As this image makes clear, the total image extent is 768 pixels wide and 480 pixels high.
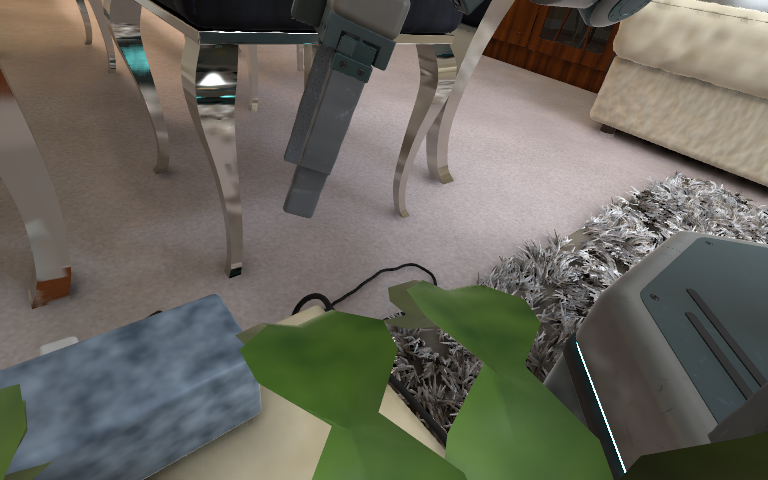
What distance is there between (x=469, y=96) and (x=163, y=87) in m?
1.30

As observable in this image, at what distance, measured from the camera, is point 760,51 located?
122.9 centimetres

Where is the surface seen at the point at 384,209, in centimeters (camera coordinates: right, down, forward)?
(0.1, -7.4, 97.2)

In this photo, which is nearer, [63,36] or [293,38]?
[293,38]

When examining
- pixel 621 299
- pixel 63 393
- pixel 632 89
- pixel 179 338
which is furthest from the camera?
pixel 632 89

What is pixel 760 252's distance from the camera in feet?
1.66

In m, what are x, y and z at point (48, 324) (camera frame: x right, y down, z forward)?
(-0.489, 0.123, 0.582)

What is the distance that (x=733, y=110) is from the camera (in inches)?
53.64

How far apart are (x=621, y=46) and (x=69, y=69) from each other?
2038 millimetres

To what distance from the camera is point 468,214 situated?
1.01 metres

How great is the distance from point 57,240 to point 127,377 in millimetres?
508

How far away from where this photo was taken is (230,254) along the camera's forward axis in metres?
0.70

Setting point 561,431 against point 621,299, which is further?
point 621,299

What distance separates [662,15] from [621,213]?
839 millimetres

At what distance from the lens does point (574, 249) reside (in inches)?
36.87

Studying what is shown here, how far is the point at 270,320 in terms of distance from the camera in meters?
0.65

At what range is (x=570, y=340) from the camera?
18.27 inches

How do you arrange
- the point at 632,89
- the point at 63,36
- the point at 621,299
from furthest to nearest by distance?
the point at 63,36 > the point at 632,89 > the point at 621,299

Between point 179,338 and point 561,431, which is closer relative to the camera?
point 561,431

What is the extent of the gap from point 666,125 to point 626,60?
298 millimetres

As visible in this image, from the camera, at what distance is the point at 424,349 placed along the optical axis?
62.3 cm

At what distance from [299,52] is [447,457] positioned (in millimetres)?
1962

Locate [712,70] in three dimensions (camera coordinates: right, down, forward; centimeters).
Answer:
(109.6, -56.6, 133.2)
